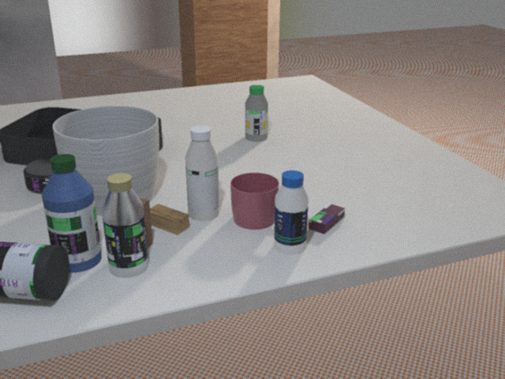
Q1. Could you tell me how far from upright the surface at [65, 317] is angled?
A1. about 90°

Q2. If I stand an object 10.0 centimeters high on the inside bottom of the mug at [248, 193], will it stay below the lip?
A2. no

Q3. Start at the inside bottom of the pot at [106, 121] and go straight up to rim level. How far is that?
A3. about 13.0 centimeters

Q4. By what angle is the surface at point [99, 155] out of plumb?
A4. about 2°

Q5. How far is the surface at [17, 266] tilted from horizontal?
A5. about 46°

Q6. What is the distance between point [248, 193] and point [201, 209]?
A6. about 8.9 centimeters

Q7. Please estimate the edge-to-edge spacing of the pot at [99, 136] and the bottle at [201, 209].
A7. about 5.8 centimeters

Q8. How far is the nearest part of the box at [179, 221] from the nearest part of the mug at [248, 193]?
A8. about 6.7 centimeters

